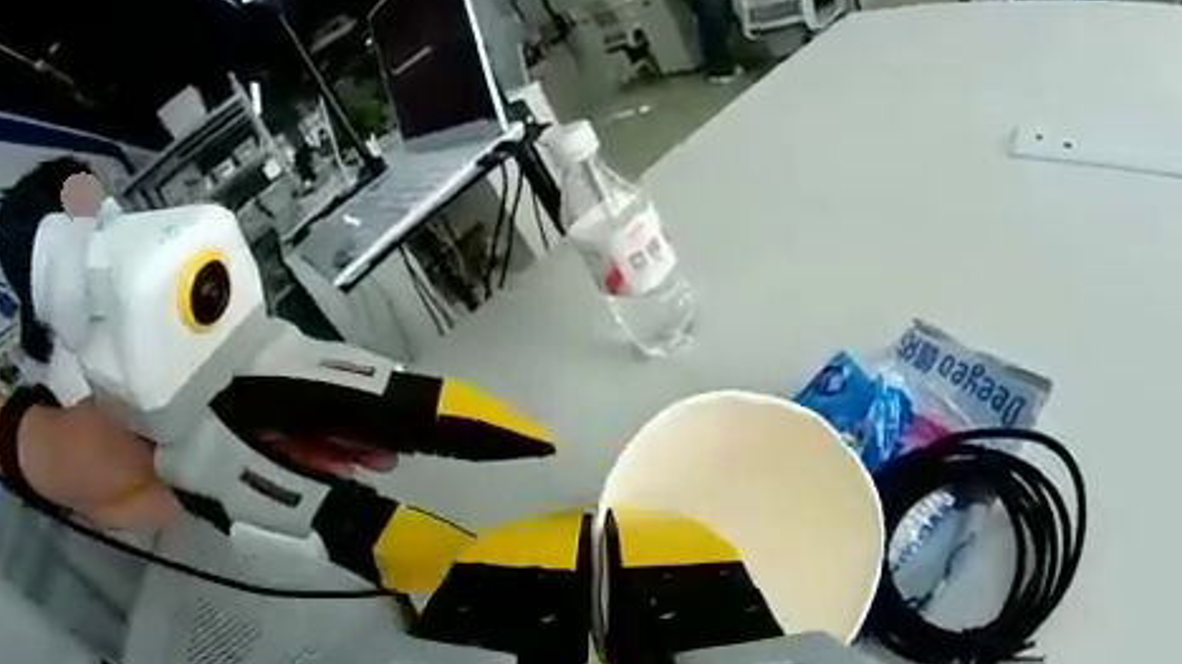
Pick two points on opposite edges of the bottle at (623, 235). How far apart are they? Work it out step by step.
True size ~ 5.4 cm
Opposite edges: (584, 258), (657, 217)
Size in the image = sqrt((657 - 584)**2 + (258 - 217)**2) = 84 px
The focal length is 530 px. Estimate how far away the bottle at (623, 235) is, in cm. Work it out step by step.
Depth = focal length * true size / size in the image = 530 * 5.4 / 84 = 34.1 cm
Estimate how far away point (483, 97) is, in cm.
54.8
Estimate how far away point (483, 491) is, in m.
0.349
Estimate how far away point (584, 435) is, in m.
0.354
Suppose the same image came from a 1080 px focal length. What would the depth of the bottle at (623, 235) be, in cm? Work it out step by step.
Depth = focal length * true size / size in the image = 1080 * 5.4 / 84 = 69.4 cm
